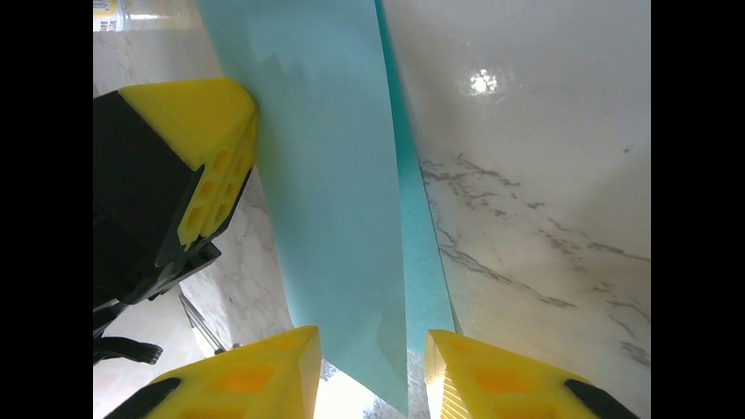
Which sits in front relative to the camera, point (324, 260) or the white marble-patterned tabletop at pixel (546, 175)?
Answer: The white marble-patterned tabletop at pixel (546, 175).
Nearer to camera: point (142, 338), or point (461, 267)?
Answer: Point (461, 267).
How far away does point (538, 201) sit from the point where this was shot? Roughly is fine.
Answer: 67 millimetres.
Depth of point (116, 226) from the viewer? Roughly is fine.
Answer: 112 millimetres.
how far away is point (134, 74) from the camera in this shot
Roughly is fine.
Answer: 284 millimetres.
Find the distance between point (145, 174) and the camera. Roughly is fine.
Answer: 108 millimetres.
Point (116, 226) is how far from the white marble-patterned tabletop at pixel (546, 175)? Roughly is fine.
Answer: 127 millimetres.
